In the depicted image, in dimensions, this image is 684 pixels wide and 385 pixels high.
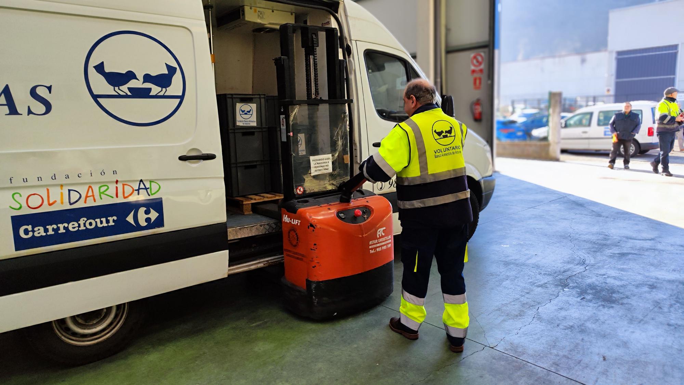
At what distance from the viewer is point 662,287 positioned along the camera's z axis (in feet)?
13.0

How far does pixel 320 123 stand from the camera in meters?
3.65

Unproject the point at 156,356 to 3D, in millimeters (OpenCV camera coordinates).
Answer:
(-1227, 1083, 3090)

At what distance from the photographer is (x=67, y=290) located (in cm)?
265

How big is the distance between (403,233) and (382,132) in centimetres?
147

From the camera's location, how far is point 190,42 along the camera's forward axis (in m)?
3.07

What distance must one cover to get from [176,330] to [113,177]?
1321 millimetres

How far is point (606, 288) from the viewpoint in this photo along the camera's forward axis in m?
3.99

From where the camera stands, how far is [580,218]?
647 centimetres

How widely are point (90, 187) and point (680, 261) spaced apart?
17.0ft

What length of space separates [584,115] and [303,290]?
1295 centimetres

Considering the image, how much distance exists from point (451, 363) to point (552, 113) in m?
12.6

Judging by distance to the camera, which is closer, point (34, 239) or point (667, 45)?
point (34, 239)

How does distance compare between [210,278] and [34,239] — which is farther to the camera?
[210,278]

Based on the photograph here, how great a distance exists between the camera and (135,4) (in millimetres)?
2840

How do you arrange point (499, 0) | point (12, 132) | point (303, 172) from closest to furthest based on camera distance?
point (12, 132) < point (303, 172) < point (499, 0)

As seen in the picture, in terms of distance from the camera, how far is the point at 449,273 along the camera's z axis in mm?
3109

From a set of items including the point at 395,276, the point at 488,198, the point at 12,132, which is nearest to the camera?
the point at 12,132

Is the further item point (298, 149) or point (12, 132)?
point (298, 149)

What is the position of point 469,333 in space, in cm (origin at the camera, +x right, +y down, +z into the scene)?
(90, 100, 331)

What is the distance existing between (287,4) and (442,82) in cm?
821

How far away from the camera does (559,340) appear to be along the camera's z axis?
314 cm

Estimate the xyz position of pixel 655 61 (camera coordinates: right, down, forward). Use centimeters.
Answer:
(970, -406, 1443)
